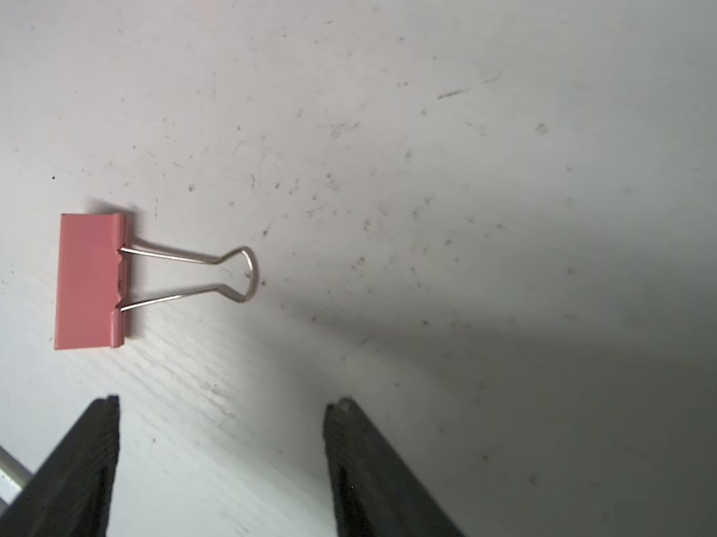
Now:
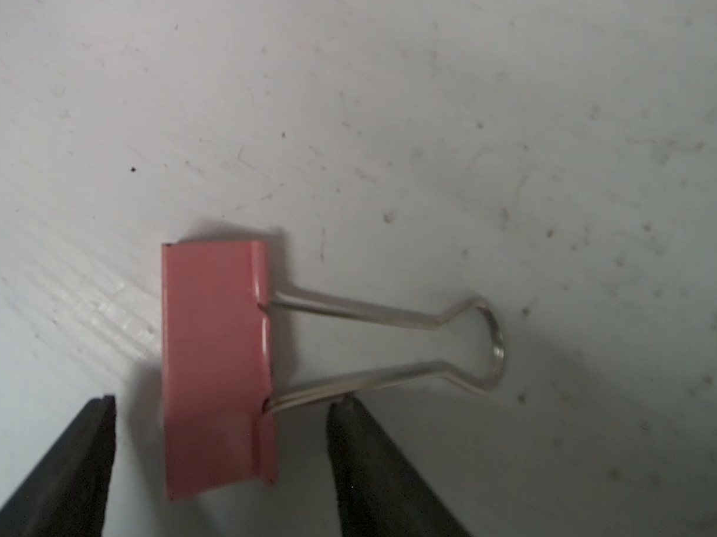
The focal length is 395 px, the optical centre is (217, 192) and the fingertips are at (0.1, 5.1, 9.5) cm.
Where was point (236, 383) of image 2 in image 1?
[99, 292]
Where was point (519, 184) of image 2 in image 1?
[260, 160]
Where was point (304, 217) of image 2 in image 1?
[146, 194]
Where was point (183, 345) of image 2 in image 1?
[70, 271]
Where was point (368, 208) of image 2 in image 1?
[180, 183]
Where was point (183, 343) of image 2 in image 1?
[71, 270]
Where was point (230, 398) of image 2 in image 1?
[96, 301]
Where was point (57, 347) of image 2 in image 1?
[14, 287]
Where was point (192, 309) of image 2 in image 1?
[76, 251]
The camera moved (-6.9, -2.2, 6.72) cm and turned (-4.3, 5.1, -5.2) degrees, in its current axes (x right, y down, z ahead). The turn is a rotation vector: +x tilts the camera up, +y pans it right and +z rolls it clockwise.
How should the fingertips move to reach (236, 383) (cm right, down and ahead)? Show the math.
Same point in image 1: (99, 292)
Lens distortion: small
Without the rotation = (99, 292) rotated by (4.3, -5.1, 5.2) degrees = (54, 251)
Parallax in x = 54 - 236 = -182 px
Pixels from centre = 54 - 217 = -163 px
Depth = (focal length × move right - pixels from centre × move ahead) / parallax = (395 × (-6.9) - (-163) × 6.72) / (-182) = (-2725.5 - (-1095.36)) / (-182) = -1630.14 / (-182) = 9.0 cm
Right of the camera ≈ 0.4 cm
Down from the camera ≈ 4.0 cm
Offset = (right, down, depth) - fingertips = (0.4, 4.0, 9.0) - (0.1, 5.1, 9.5) = (0.3, -1.1, -0.5) cm
Between the fingers? maybe
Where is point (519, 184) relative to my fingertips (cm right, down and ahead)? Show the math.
Same point in image 1: (260, 160)
Lens distortion: small
Without the rotation = (260, 160) rotated by (4.3, -5.1, 5.2) degrees = (229, 133)
Parallax in x = 229 - 519 = -290 px
Pixels from centre = 229 - 217 = 12 px
Depth = (focal length × move right - pixels from centre × move ahead) / parallax = (395 × (-6.9) - 12 × 6.72) / (-290) = (-2725.5 - 80.64) / (-290) = -2806.14 / (-290) = 9.7 cm
Right of the camera = (x - centre x) × depth / focal length = (519 - 217) × 9.7 / 395 = 7.4 cm
Down from the camera = (y - centre y) × depth / focal length = (184 - 192) × 9.7 / 395 = -0.2 cm
Offset = (right, down, depth) - fingertips = (7.4, -0.2, 9.7) - (0.1, 5.1, 9.5) = (7.3, -5.3, 0.2) cm
Between the fingers? no
